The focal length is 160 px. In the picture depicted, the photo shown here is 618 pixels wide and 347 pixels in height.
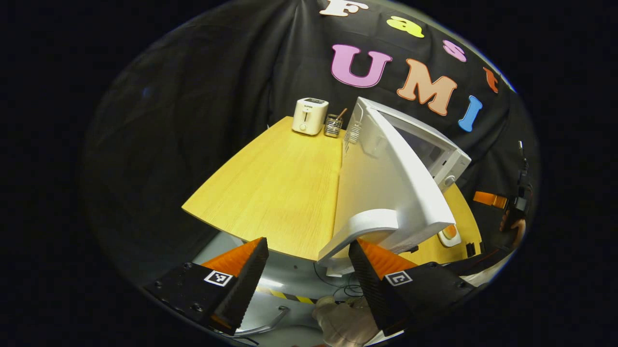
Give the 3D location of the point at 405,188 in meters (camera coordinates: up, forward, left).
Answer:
(-0.011, 0.109, -0.080)

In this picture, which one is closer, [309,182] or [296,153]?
[309,182]

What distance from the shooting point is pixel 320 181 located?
1.407ft

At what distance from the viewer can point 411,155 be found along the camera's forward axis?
0.444 feet

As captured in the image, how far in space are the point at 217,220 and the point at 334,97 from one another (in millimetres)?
846

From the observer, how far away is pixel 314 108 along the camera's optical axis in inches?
21.93

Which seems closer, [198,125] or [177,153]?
[177,153]

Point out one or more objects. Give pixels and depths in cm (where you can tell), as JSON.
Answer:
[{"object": "door handle", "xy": [359, 231], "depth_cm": 11.1}, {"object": "wire holder", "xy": [333, 126]}, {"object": "white toaster", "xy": [309, 115], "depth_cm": 57.9}]

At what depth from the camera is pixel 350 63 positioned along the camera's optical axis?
23.25 inches

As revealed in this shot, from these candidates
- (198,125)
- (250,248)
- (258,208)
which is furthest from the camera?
(198,125)

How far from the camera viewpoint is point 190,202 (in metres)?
0.27

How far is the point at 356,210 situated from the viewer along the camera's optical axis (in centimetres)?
21.7

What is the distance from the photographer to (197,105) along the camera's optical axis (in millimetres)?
382

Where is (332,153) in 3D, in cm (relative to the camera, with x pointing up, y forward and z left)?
(9.9, 56.9, -8.9)

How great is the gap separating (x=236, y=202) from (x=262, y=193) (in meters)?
0.07

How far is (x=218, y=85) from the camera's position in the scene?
0.42 meters

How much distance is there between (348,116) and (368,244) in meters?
0.84

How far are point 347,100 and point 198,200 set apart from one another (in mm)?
848
